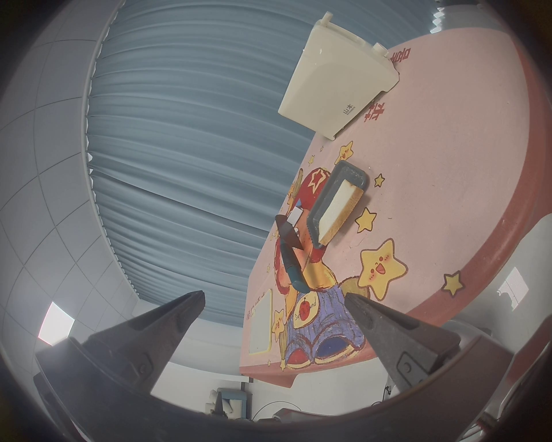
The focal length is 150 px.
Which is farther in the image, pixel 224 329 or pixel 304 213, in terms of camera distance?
pixel 224 329

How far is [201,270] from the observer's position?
5.672 ft

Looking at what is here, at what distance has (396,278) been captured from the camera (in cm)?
12.0

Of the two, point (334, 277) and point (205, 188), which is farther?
point (205, 188)

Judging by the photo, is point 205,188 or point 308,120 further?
point 205,188

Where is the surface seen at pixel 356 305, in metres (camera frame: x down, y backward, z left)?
(0.052, -0.079, -0.050)

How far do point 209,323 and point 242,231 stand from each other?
9.748 ft

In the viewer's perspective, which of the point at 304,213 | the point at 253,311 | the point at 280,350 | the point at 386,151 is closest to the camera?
the point at 386,151

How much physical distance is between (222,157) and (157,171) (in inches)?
23.40

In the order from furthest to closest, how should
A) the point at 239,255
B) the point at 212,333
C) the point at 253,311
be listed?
the point at 212,333, the point at 239,255, the point at 253,311

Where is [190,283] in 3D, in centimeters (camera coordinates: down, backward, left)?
(91.6, -190.8, 126.2)

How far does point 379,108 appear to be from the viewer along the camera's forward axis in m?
0.193

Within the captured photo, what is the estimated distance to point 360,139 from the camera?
23.6 cm

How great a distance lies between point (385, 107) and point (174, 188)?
55.16 inches

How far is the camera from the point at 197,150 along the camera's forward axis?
3.115ft

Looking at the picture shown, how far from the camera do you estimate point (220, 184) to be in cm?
112.0

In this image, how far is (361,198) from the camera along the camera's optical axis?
0.664 ft

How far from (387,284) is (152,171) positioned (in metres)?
1.524

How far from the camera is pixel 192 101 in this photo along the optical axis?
0.758 meters

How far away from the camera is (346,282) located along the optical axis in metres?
0.185

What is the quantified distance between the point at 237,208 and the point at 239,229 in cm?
20.8

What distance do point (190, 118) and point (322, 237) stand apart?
3.808ft

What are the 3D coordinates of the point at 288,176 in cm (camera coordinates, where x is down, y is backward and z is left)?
(-33.1, -109.0, -9.3)
